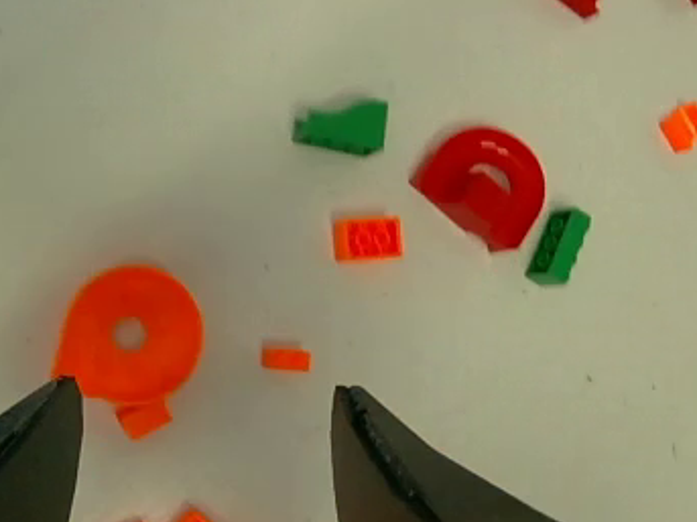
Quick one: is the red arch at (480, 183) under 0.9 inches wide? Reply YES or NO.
NO.
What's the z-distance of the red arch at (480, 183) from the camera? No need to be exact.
Approximately 12 inches.
